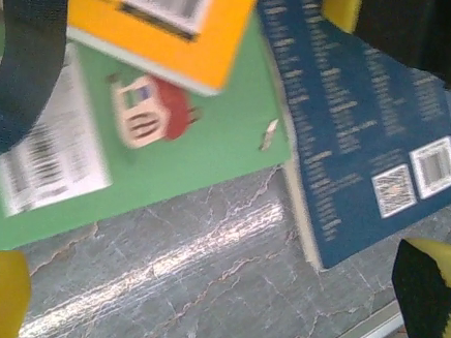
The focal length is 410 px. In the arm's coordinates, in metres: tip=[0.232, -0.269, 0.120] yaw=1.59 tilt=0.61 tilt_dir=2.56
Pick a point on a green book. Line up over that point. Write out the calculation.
Green book: pixel (189, 151)
Where the gripper would land: (131, 192)
Offset right in the picture ≈ 0.027 m
Offset up in the picture ≈ 0.018 m
Picture right, in the arm's axes = (cos(yaw), sin(yaw)) = (cos(1.59), sin(1.59)) = (-0.019, 1.000)
Picture up, in the arm's axes = (-sin(yaw), cos(yaw)) = (-1.000, -0.019)
Move = offset right × picture right + offset up × picture up = 0.027 × (-0.019, 1.000) + 0.018 × (-1.000, -0.019) = (-0.019, 0.027) m
Target = tip + move = (0.232, -0.269) + (-0.019, 0.027) = (0.213, -0.242) m
Length of the move = √((-0.019)² + 0.027²) = 0.033 m
Lined up before moving (within 0.02 m)? 0.033 ≥ 0.02, so no
